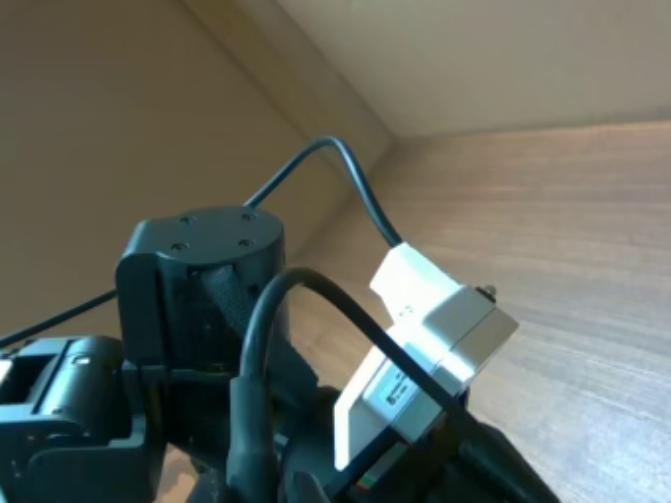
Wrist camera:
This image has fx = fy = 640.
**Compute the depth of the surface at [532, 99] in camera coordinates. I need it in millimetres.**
769 mm

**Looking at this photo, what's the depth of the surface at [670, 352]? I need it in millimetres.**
460 mm

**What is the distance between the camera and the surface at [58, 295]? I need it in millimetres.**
926 mm

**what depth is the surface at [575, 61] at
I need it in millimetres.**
678 mm

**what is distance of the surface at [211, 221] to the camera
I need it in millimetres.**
272 mm

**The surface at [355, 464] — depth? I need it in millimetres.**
225 mm

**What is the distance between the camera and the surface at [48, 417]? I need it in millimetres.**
258 mm

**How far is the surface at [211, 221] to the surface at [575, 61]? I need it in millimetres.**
531 mm

